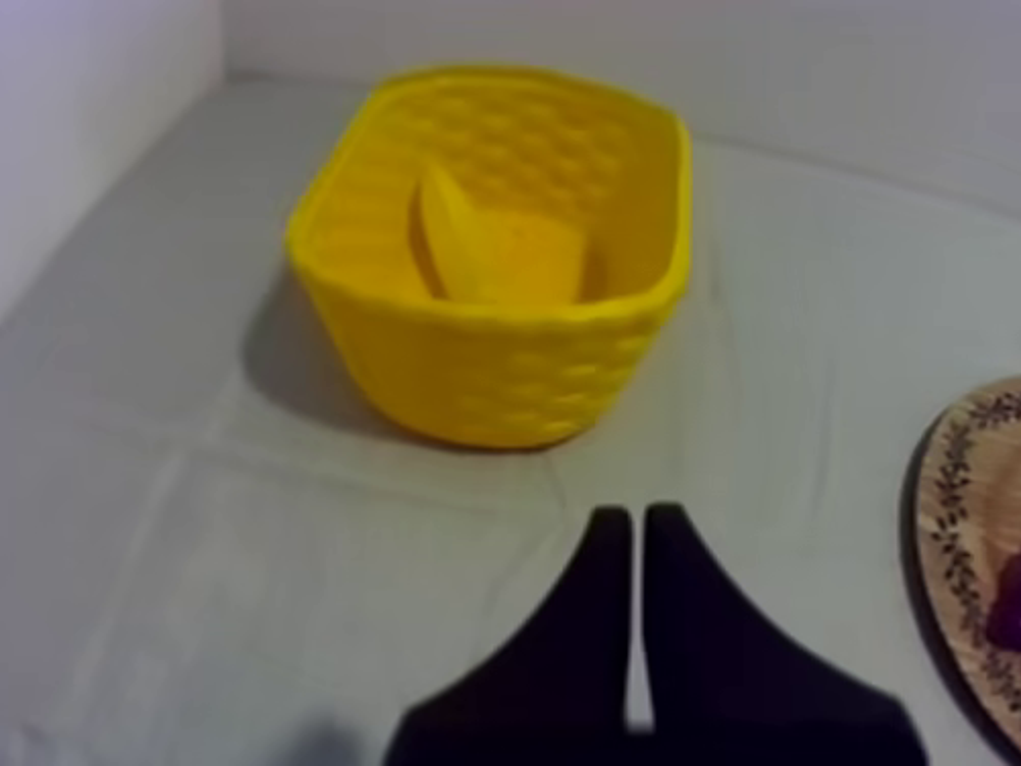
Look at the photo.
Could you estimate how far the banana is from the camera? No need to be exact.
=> 504 mm.
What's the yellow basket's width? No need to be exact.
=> 184 mm.
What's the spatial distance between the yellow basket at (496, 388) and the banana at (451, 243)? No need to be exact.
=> 181 mm.
